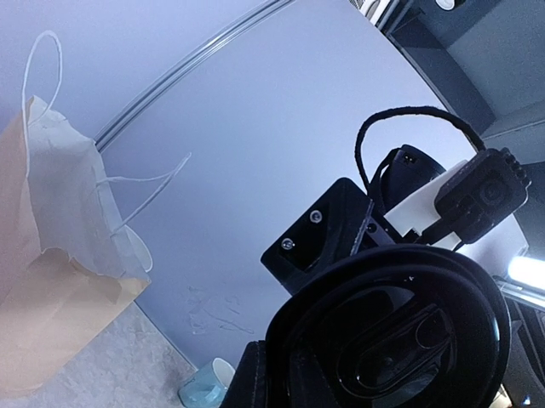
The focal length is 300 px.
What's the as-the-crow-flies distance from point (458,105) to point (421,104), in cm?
221.1
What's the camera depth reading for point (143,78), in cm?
63.0
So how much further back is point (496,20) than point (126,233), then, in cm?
135.5
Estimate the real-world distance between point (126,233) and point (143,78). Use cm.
53.1
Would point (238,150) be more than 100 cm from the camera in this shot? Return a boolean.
false
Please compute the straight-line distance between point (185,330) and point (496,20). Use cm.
282.3
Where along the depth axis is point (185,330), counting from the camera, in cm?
71.0
